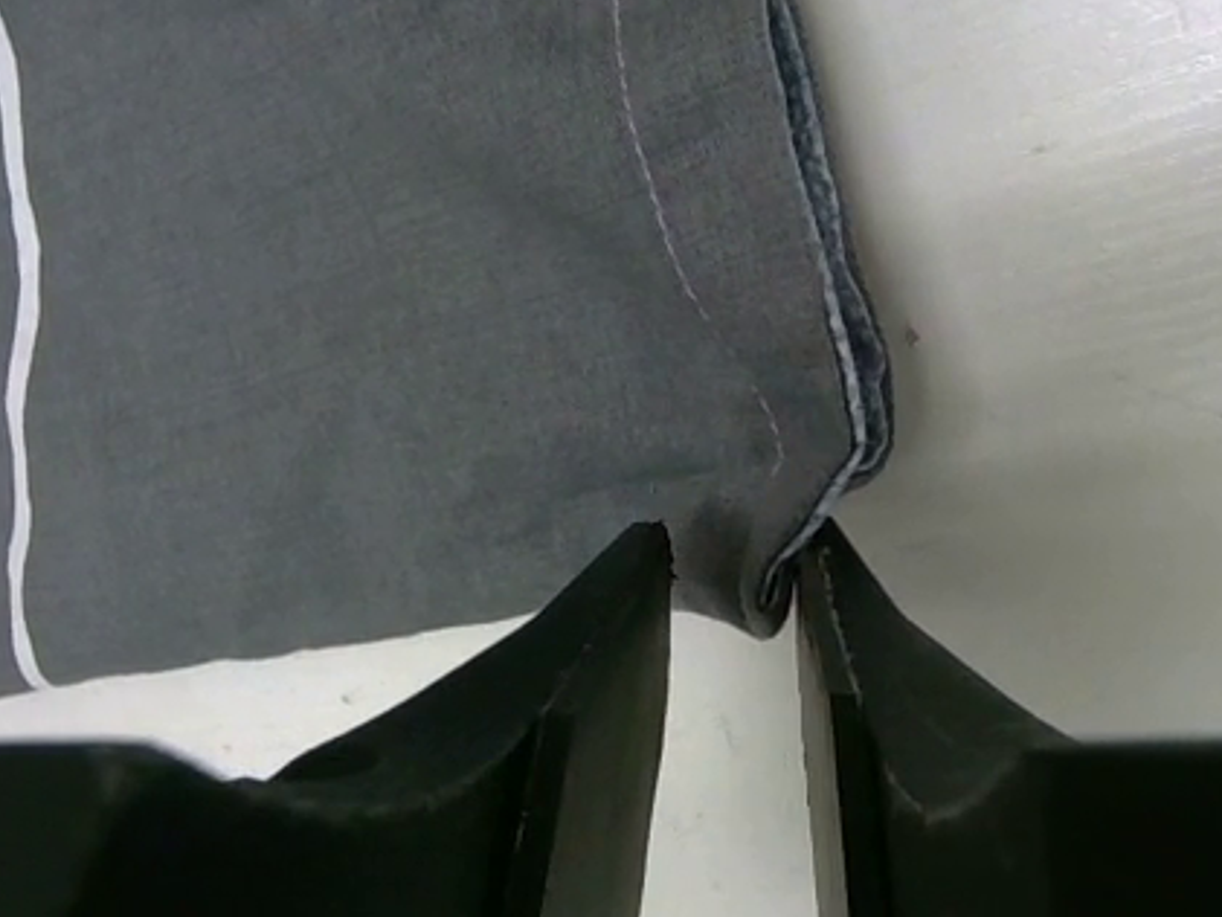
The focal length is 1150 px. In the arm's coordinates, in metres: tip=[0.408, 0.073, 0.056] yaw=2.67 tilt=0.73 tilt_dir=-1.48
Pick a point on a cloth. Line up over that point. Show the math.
Cloth: at (343, 236)
Going straight down, the gripper lands at: (798, 493)
Offset right in the image ≈ -0.083 m
Offset up in the image ≈ 0.034 m
Image right, in the arm's axes = (cos(yaw), sin(yaw)) = (cos(2.67), sin(2.67)) = (-0.891, 0.454)
Image up, in the arm's axes = (-sin(yaw), cos(yaw)) = (-0.454, -0.891)
Move = offset right * image right + offset up * image up = -0.083 * (-0.891, 0.454) + 0.034 * (-0.454, -0.891) = (0.059, -0.068) m
Target = tip + move = (0.408, 0.073) + (0.059, -0.068) = (0.467, 0.005) m
Distance to move = sqrt(0.059^2 + (-0.068)^2) = 0.090 m
Lined up before moving (within 0.02 m)? 0.090 >= 0.02, so no
